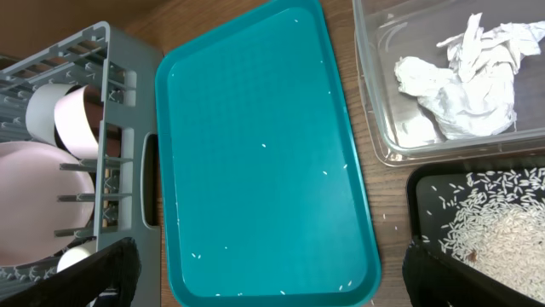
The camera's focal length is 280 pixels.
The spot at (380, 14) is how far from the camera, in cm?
It's roughly 33.4 cm from the lens.
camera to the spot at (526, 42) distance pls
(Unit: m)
It's roughly 0.248 m from the lens.
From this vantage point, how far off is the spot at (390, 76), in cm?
Depth: 32.5 cm.
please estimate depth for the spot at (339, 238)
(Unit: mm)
It's 326 mm away.
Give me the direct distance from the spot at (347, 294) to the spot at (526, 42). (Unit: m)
roughly 0.304 m
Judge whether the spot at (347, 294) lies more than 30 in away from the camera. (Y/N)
N
